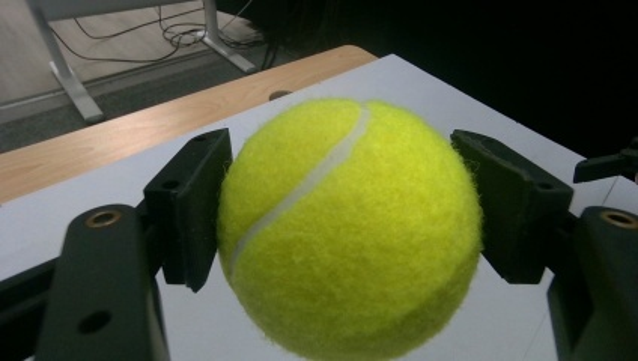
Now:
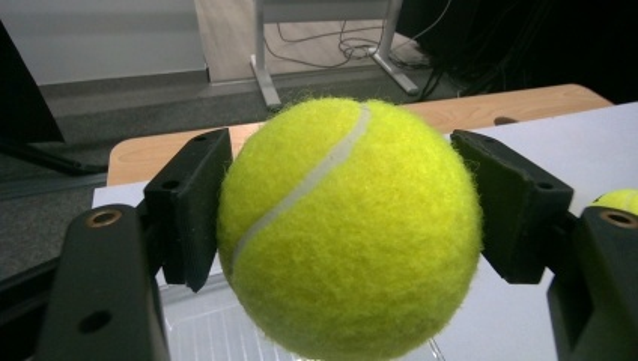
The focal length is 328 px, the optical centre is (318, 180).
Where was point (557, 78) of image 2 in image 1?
[368, 36]
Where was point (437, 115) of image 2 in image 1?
[207, 104]
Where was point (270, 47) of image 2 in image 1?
[73, 48]
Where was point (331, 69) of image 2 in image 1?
[159, 63]
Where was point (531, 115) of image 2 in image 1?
[307, 83]
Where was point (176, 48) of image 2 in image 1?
out of view
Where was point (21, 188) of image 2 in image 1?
out of view
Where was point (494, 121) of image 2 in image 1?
[269, 96]
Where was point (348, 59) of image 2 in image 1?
[176, 48]
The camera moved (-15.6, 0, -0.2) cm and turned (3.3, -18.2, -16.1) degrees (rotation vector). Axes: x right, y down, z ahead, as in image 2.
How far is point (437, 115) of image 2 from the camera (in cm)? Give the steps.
Same point in image 1: (207, 104)
Lens distortion: small
Without the rotation = (207, 104) rotated by (-3.3, 18.2, 16.1) degrees = (336, 114)
Shift in x = 336 − 437 = -101 px
Pixels from centre = 336 − 318 = 18 px
Depth = (focal length × move right − pixels from centre × move ahead) ÷ shift = (328 × (-15.6) − 18 × (-0.2)) ÷ (-101) = (-5116.8 − (-3.6)) ÷ (-101) = -5113.2 ÷ (-101) = 50.6 cm
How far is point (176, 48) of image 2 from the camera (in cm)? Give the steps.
Same point in image 1: out of view, so can't triangulate
Depth by eye ≈ 157.9 cm
